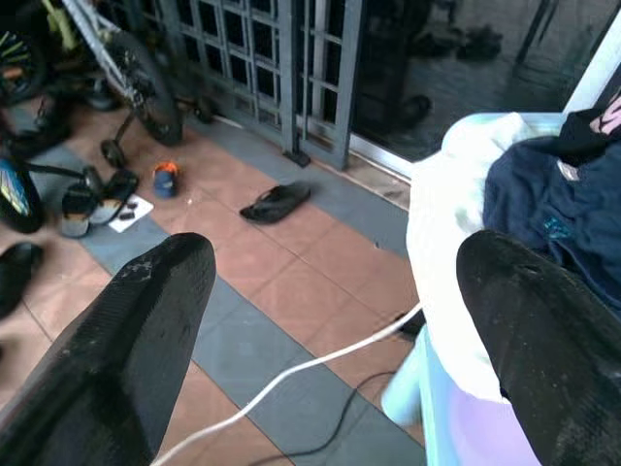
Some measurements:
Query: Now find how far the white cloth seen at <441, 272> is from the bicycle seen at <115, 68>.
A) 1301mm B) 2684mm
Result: A) 1301mm
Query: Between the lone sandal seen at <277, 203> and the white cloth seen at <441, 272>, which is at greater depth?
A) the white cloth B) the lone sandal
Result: B) the lone sandal
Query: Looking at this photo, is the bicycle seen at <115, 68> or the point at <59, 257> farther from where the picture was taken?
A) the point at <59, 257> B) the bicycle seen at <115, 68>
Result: B) the bicycle seen at <115, 68>
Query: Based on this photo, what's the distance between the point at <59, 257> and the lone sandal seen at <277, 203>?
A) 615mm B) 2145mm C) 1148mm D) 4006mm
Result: A) 615mm
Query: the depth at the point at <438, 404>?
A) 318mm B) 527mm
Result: B) 527mm
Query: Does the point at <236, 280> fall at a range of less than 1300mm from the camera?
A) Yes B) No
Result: A) Yes
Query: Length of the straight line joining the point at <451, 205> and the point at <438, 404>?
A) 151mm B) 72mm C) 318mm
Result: C) 318mm
